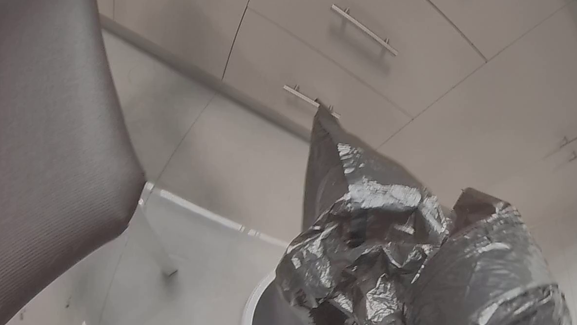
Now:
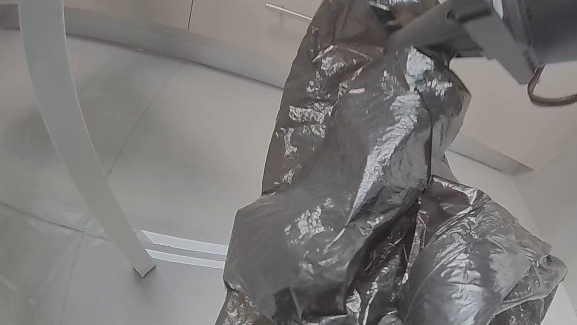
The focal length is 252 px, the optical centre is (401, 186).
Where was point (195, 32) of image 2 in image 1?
[228, 84]
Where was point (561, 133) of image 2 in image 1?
[531, 217]
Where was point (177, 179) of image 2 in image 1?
[200, 208]
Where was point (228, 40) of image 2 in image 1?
[254, 97]
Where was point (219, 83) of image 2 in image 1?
[244, 121]
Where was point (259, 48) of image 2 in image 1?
[278, 109]
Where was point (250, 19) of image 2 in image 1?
[273, 88]
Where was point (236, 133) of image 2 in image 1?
[249, 174]
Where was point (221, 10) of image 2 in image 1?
[251, 75]
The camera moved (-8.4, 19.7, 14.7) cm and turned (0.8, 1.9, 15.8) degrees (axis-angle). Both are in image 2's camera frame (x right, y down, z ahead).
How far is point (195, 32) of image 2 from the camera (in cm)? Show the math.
Match in image 1: (228, 84)
Lens distortion: too large to triangulate
Depth by eye ≈ 37.9 cm
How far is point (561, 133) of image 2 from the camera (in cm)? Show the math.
Match in image 1: (531, 217)
Lens distortion: too large to triangulate
Depth by eye ≈ 85.8 cm
